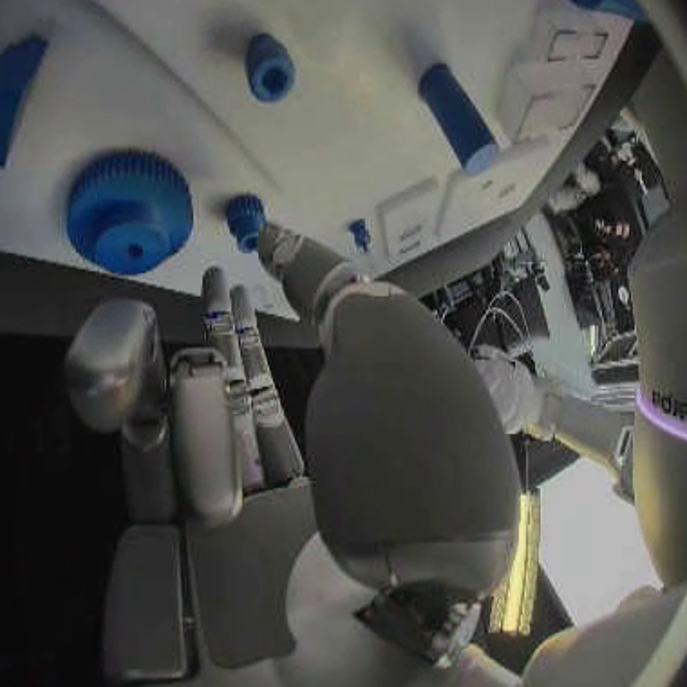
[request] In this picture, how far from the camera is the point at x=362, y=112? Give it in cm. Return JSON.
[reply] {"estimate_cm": 9.1}
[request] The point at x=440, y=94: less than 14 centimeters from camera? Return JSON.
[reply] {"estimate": true}
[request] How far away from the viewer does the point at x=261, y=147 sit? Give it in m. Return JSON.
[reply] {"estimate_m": 0.090}
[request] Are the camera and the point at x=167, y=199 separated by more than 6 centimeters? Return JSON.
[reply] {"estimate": true}
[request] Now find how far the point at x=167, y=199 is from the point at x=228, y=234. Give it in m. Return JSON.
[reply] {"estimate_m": 0.063}
